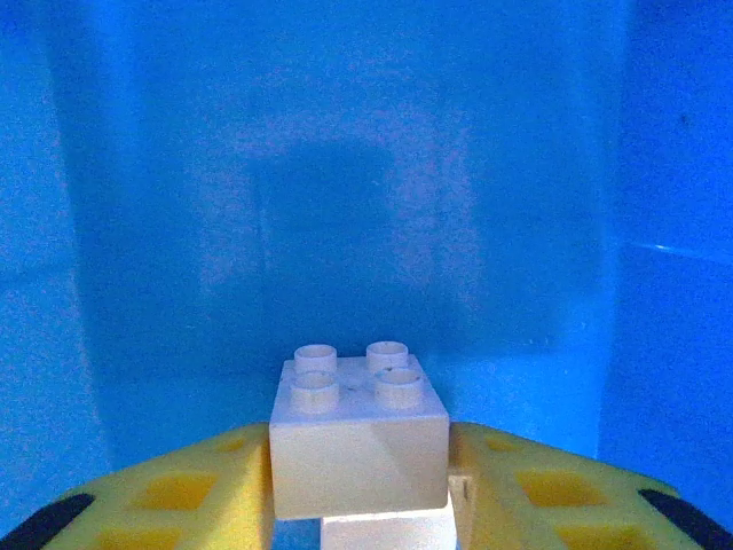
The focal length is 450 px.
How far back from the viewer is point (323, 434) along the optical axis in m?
0.075

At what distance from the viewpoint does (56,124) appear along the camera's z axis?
0.308 feet

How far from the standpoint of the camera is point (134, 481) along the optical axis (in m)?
0.066

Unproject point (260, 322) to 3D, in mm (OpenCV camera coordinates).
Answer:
(-23, 11, 105)

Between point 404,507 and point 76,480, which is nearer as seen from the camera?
point 404,507

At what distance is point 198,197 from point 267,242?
0.018 m

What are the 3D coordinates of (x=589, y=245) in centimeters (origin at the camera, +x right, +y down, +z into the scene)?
(5.5, -0.7, 10.8)

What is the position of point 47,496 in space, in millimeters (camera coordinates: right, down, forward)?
(-76, 54, 109)

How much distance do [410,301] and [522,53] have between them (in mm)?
61

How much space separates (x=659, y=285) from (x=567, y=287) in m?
0.019

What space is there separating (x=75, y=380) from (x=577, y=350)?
0.400 feet

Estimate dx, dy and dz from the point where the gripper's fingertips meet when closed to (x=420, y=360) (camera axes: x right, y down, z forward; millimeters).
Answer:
(14, -15, 17)

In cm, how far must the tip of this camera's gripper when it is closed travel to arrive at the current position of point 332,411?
1.9

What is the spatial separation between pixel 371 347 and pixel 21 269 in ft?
0.259

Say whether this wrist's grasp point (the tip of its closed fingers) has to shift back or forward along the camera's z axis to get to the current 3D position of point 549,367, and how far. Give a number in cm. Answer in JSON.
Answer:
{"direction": "forward", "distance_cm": 2.0}

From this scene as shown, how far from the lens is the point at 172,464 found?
71 millimetres

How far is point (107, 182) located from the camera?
0.097 meters

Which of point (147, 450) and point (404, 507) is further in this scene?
point (147, 450)

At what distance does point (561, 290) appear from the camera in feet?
0.359

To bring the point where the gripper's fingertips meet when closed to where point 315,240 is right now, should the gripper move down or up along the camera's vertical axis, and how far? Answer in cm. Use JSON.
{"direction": "up", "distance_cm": 4.4}

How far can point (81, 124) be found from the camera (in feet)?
0.311

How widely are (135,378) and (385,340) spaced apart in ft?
0.195

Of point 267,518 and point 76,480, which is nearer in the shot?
point 267,518

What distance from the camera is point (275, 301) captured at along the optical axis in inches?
4.13

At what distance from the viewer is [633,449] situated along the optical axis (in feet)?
0.353
